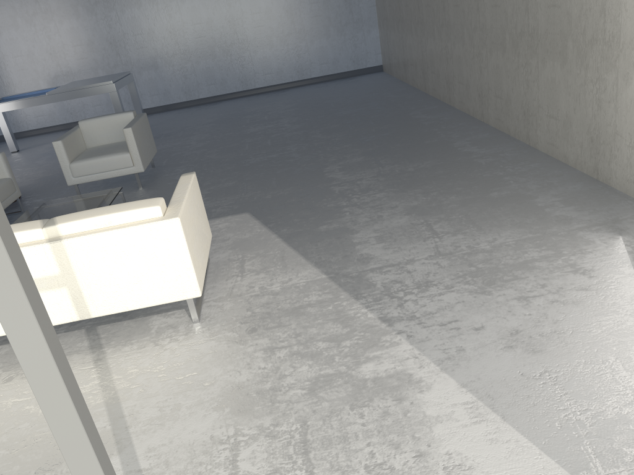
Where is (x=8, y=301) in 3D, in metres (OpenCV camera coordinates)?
(-0.43, 0.09, 0.77)

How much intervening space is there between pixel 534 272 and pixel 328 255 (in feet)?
3.85

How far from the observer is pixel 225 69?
950 centimetres

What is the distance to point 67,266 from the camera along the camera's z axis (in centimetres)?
263

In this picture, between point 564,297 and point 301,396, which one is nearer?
point 301,396

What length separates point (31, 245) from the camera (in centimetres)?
258

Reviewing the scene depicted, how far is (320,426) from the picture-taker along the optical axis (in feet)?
6.65

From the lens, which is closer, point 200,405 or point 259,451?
point 259,451

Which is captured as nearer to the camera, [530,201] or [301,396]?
[301,396]

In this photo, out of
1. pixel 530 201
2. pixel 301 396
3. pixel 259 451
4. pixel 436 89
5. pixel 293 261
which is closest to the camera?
pixel 259 451

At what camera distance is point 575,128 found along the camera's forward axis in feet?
12.7

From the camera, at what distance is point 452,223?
11.3ft

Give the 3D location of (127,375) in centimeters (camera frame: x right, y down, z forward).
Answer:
(-87, 63, 253)

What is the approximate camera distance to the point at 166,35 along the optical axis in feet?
30.1

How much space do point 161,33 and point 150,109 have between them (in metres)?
1.28

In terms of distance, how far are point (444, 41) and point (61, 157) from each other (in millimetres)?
4268

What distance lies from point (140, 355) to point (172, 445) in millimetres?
701

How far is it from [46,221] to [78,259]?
273mm

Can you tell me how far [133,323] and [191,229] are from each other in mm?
617

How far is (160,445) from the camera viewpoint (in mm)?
2071

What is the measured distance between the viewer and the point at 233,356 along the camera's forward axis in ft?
8.27

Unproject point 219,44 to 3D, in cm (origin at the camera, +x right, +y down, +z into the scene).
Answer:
(-166, -329, 933)

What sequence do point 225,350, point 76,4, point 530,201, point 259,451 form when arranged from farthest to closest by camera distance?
point 76,4
point 530,201
point 225,350
point 259,451
